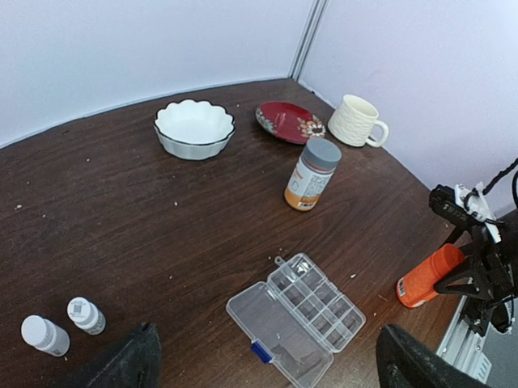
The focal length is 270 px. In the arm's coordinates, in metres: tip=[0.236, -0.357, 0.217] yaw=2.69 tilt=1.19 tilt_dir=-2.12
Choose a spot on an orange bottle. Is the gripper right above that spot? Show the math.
Orange bottle: at (414, 287)
Where the gripper would land: (220, 383)
Offset right in the picture ≈ 0.251 m
Offset up in the picture ≈ 0.117 m
Picture right, in the arm's axes = (cos(yaw), sin(yaw)) = (cos(2.69), sin(2.69)) = (-0.900, 0.436)
Picture up, in the arm's axes = (-sin(yaw), cos(yaw)) = (-0.436, -0.900)
Move = offset right × picture right + offset up × picture up = 0.251 × (-0.900, 0.436) + 0.117 × (-0.436, -0.900) = (-0.277, 0.004) m
Goal = tip + move = (0.236, -0.357) + (-0.277, 0.004) = (-0.041, -0.353) m
Length of the move = √((-0.277)² + 0.004²) = 0.277 m
Lined up (within 0.02 m)? 0.277 ≥ 0.02, so no
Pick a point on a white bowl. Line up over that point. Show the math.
White bowl: at (193, 129)
Where the gripper would land: (220, 383)
Offset right in the picture ≈ -0.100 m
Offset up in the picture ≈ 0.393 m
Picture right, in the arm's axes = (cos(yaw), sin(yaw)) = (cos(2.69), sin(2.69)) = (-0.900, 0.436)
Picture up, in the arm's axes = (-sin(yaw), cos(yaw)) = (-0.436, -0.900)
Move = offset right × picture right + offset up × picture up = -0.100 × (-0.900, 0.436) + 0.393 × (-0.436, -0.900) = (-0.081, -0.397) m
Goal = tip + move = (0.236, -0.357) + (-0.081, -0.397) = (0.155, -0.754) m
Length of the move = √((-0.081)² + (-0.397)²) = 0.405 m
Lined up before the move (within 0.02 m)? 0.405 ≥ 0.02, so no
